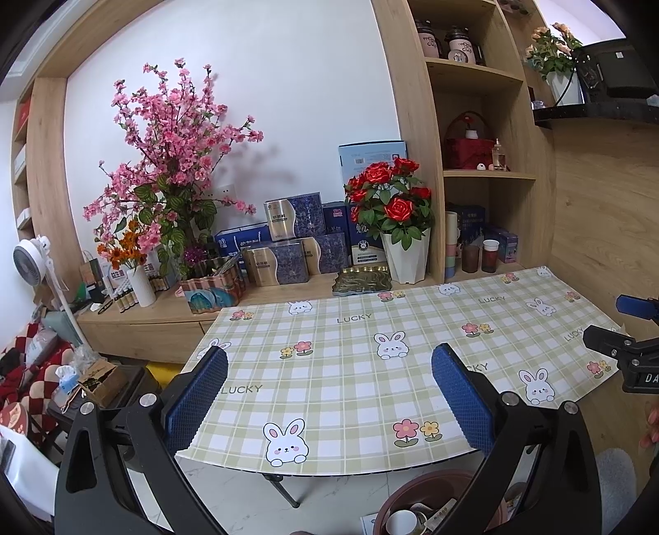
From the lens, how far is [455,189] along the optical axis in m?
1.000

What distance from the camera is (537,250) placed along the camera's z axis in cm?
73.7

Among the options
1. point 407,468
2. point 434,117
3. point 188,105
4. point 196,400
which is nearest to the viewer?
point 196,400

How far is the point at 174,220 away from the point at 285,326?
659 millimetres

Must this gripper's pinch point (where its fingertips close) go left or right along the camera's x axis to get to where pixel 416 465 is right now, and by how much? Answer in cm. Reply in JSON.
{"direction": "right", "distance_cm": 13.1}

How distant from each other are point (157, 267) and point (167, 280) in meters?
0.093

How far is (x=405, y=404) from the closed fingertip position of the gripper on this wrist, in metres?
0.354

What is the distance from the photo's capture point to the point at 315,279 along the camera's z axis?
101.2 centimetres

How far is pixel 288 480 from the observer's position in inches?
25.53

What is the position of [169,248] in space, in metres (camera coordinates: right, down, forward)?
(-0.737, -0.118, 1.016)

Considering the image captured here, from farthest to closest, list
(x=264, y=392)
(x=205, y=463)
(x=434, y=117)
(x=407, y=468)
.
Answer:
(x=434, y=117) → (x=264, y=392) → (x=205, y=463) → (x=407, y=468)

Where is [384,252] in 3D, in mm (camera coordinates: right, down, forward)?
(238, -88, 1057)

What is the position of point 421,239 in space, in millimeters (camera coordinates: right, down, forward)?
(273, -98, 697)

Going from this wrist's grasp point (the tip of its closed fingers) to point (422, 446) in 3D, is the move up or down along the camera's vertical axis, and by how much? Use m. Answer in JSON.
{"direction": "down", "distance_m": 0.233}

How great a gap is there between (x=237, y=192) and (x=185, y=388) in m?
1.144

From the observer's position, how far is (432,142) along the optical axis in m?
0.643

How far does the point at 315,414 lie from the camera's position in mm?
403

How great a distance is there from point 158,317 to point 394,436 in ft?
3.332

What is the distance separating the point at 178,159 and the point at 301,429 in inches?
38.92

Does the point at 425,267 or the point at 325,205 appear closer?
the point at 425,267

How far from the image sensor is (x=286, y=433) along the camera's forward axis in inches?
14.46

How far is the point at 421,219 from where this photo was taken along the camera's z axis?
736 millimetres

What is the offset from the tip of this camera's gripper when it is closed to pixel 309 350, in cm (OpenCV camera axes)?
(-4.2, 14.6, 44.5)

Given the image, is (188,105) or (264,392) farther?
(188,105)

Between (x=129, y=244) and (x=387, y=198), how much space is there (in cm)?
112.7

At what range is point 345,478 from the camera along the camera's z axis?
25.18 inches

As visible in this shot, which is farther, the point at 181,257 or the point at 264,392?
the point at 181,257
